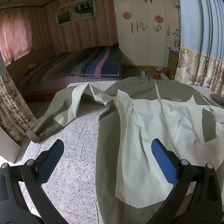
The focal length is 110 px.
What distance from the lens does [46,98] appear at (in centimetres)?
171.0

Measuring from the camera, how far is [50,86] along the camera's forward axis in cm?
152.0

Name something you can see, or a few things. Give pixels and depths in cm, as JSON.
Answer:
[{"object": "floral-sheeted worktop", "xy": [72, 154], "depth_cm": 30.5}]

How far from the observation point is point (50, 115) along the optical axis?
36.7 centimetres

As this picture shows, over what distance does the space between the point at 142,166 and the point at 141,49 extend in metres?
2.68

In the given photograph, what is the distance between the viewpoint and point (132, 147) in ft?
0.97

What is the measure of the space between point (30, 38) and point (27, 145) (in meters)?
2.73

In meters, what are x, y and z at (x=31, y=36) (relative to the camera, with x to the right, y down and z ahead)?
(-2.164, -2.069, 1.706)

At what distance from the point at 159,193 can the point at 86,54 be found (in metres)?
2.55

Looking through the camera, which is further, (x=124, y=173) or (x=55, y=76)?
(x=55, y=76)

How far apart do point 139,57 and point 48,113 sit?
102.96 inches

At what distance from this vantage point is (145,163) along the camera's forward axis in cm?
25.7

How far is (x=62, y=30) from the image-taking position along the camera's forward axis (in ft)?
7.70

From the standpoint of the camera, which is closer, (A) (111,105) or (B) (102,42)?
(A) (111,105)

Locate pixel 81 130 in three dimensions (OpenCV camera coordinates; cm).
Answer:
(-11.3, 6.9, 37.7)

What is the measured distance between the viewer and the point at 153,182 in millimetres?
219

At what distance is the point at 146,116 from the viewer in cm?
39.0

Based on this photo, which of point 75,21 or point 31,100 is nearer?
point 31,100
